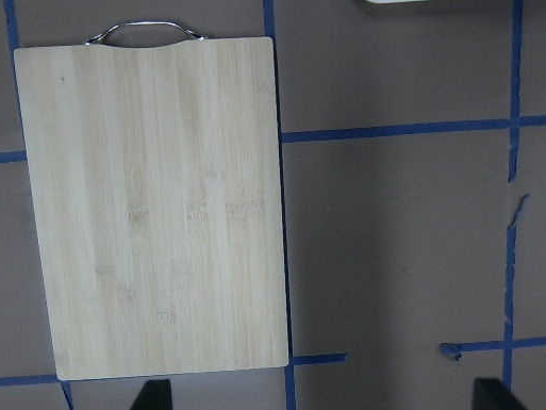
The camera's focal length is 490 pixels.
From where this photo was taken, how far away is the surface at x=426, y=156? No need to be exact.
The distance between the lens and the surface at x=426, y=156 is 493 mm.

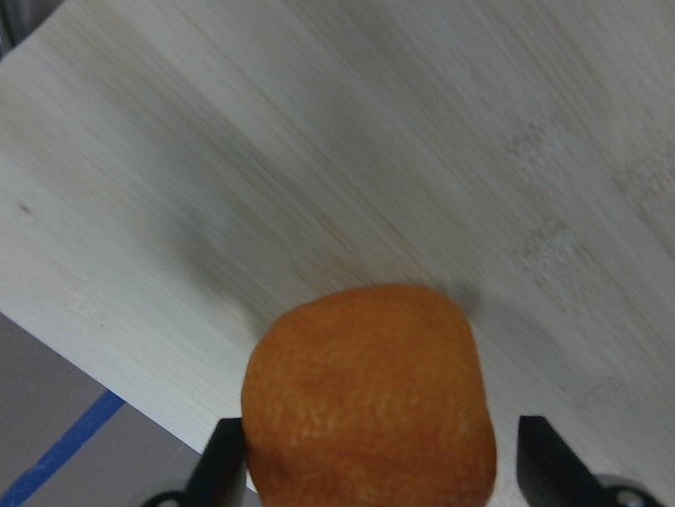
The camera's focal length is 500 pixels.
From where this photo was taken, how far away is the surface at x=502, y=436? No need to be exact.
The distance between the lens and the surface at x=502, y=436 is 199 mm.

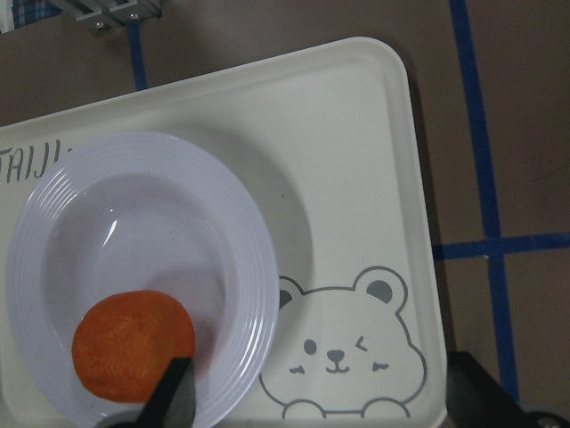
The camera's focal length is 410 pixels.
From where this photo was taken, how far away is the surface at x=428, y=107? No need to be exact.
The distance between the lens and the surface at x=428, y=107 is 271 mm.

